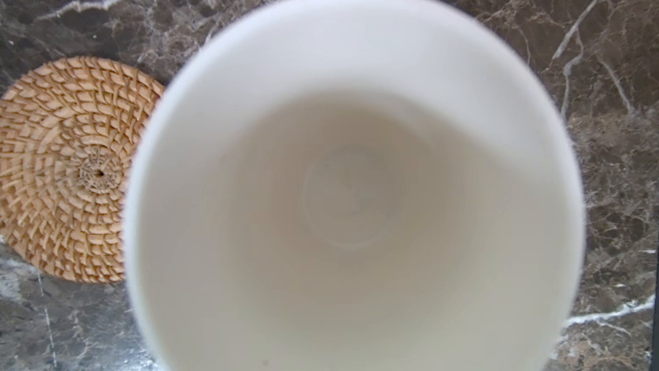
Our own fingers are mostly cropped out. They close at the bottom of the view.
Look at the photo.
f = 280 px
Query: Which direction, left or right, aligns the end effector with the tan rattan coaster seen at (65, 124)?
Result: left
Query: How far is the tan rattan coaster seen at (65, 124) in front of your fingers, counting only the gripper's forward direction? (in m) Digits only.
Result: 0.076
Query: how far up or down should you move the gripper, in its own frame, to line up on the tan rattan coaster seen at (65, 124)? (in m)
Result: 0.053 up
